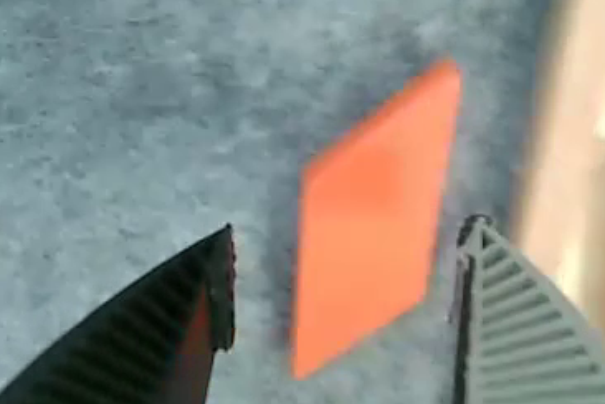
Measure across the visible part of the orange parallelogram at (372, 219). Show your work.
Physical span ≈ 2.7 cm
Edge pixels: (299, 207), (437, 231)
Span in pixels = √((437 - 299)² + (231 - 207)²) = 140 px
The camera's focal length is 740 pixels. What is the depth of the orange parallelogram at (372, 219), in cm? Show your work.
Depth = focal length · physical span / span in pixels = 740 · 2.7 / 140 = 14.3 cm
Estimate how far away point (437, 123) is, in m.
0.13
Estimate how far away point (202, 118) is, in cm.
14.3
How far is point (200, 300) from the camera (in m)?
0.12
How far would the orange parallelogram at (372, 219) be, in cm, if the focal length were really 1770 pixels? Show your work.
Depth = focal length · physical span / span in pixels = 1770 · 2.7 / 140 = 34.1 cm
